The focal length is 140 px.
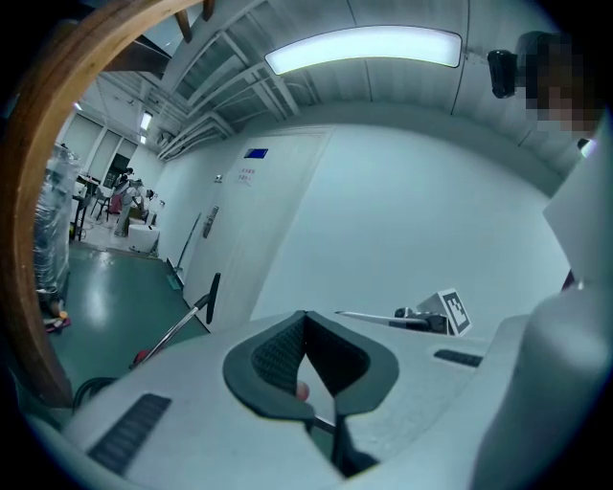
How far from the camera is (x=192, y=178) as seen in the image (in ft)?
6.420

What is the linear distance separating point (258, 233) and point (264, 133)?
1.199m

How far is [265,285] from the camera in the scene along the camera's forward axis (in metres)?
0.968

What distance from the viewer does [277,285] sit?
0.938m

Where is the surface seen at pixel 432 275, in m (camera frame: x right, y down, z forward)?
(0.675, 0.166, 0.623)

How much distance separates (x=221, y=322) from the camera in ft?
3.461

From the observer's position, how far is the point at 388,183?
2.632ft

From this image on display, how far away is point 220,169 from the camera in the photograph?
1.624m

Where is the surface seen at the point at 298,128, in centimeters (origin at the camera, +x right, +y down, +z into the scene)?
(-7.9, -112.3, 118.2)

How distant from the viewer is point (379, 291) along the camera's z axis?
2.344ft

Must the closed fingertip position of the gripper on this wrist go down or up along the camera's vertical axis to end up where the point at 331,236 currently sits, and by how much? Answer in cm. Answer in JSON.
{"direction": "up", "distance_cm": 9.9}

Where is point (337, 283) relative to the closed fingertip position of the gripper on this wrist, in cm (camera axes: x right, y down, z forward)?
(17.1, 17.5, 69.5)

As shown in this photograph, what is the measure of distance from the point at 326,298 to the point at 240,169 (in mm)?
1443

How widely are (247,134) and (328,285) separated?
210.4 cm

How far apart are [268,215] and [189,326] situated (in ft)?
4.163

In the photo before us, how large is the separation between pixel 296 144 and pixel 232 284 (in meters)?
1.323

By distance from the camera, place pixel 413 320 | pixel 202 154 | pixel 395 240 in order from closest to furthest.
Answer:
pixel 413 320 < pixel 395 240 < pixel 202 154

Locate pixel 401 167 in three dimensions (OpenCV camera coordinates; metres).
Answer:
(0.627, -0.510, 0.785)

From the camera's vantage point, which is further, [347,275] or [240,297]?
[240,297]

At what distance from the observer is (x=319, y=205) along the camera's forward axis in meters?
0.946

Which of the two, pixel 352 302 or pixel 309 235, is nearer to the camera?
pixel 352 302

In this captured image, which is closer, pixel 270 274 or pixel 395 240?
pixel 395 240

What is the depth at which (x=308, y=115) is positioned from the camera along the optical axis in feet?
3.915

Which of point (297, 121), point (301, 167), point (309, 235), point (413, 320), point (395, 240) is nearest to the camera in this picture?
point (413, 320)

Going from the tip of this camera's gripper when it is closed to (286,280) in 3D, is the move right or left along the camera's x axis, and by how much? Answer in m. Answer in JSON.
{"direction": "left", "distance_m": 0.136}

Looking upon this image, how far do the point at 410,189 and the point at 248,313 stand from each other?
4.564ft

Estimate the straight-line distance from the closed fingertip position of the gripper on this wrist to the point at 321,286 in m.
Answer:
0.757
